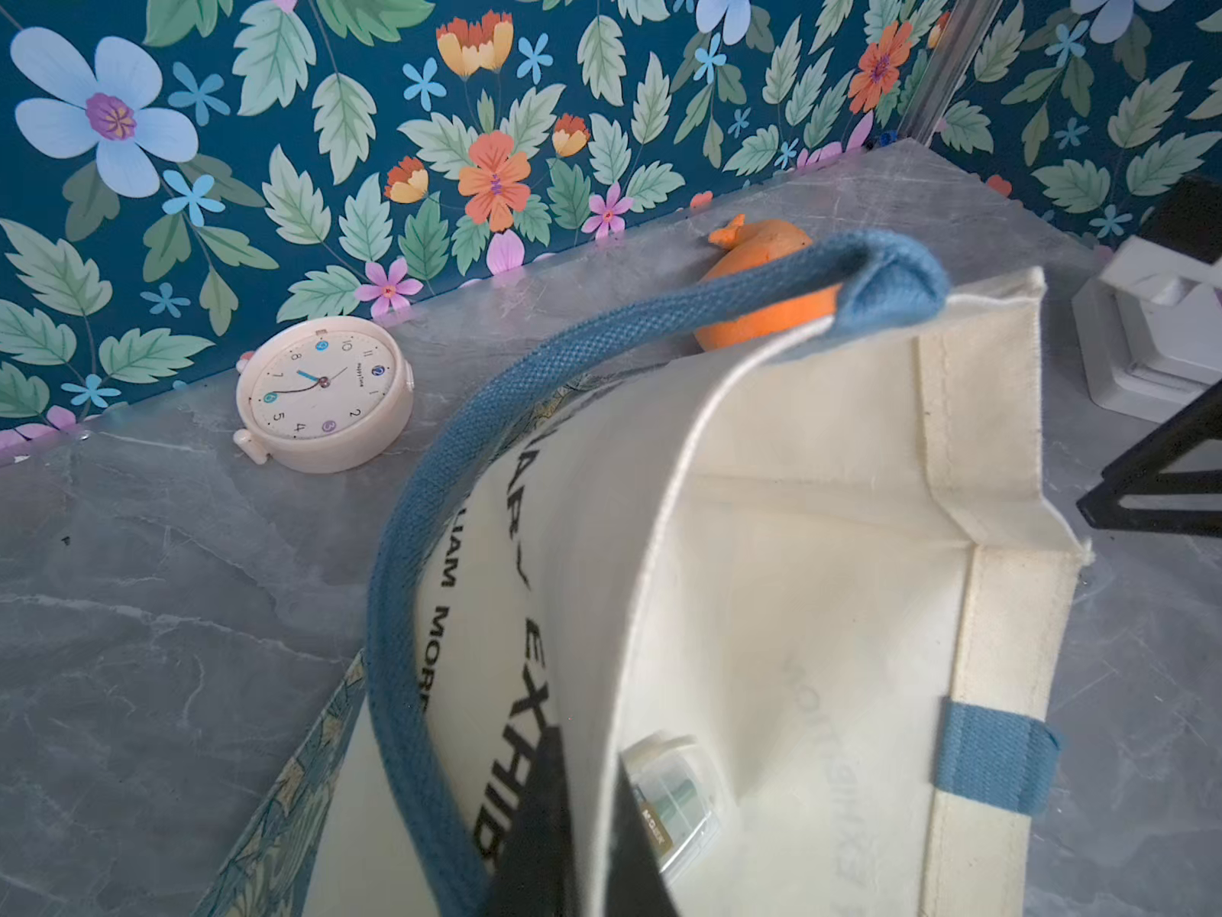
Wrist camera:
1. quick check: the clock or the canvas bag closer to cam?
The canvas bag is nearer.
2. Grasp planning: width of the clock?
Looks like 131 millimetres.
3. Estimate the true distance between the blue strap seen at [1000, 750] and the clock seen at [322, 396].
It's about 451 millimetres.
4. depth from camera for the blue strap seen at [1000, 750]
About 219 millimetres.
